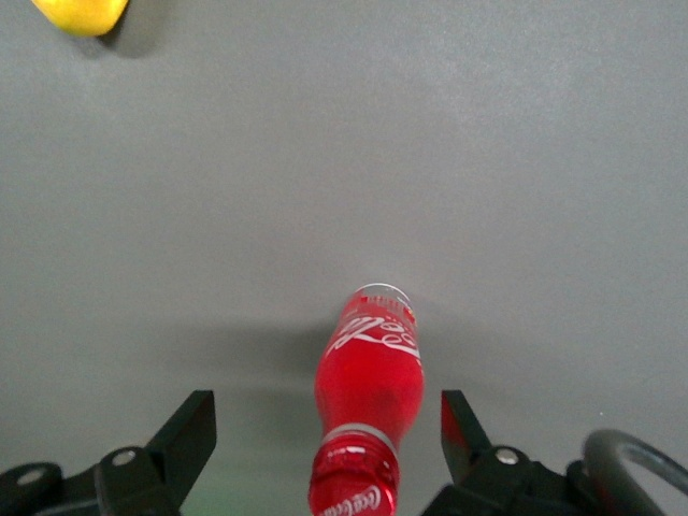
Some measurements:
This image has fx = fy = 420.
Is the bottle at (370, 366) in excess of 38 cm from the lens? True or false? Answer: false
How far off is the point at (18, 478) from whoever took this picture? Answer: about 9 cm
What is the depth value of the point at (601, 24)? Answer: about 26 cm
